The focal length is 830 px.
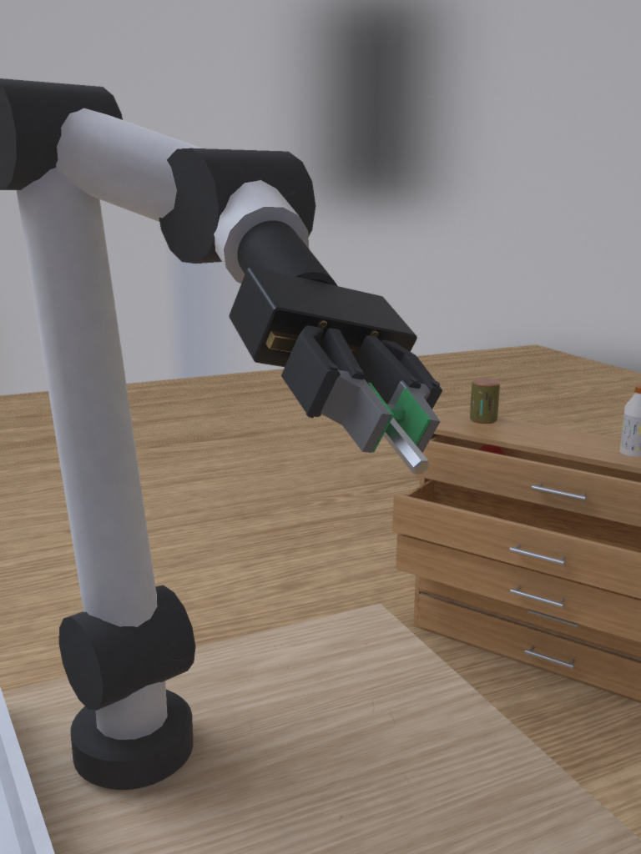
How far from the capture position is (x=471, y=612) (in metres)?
2.232

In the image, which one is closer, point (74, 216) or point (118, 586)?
point (74, 216)

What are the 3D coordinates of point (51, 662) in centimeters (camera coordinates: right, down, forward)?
(-70.3, 61.5, 217.8)

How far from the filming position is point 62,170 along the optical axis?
2.002ft

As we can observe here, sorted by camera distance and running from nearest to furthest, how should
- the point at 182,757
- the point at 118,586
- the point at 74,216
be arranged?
the point at 74,216, the point at 118,586, the point at 182,757

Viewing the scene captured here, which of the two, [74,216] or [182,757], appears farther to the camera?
[182,757]

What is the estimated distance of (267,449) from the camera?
388.3 centimetres

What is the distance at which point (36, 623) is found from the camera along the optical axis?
7.768 ft

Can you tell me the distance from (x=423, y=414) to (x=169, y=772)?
0.444 meters

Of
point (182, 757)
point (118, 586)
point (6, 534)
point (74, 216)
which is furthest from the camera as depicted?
point (6, 534)

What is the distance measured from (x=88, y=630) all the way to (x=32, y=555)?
7.521 ft

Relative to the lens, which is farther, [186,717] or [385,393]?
[186,717]

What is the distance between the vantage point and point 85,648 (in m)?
0.658

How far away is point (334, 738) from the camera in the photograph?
0.749 metres

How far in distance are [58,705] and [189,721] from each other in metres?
0.156

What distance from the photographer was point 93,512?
651 mm

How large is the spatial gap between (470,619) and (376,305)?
1.877 meters

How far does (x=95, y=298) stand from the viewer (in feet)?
2.078

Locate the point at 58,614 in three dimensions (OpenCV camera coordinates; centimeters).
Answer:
(-75.8, 54.3, 241.8)

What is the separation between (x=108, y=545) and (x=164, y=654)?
0.104 metres

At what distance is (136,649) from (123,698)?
48mm

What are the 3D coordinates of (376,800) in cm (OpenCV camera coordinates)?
(4.5, 30.2, 67.6)

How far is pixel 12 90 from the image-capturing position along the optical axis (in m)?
0.584
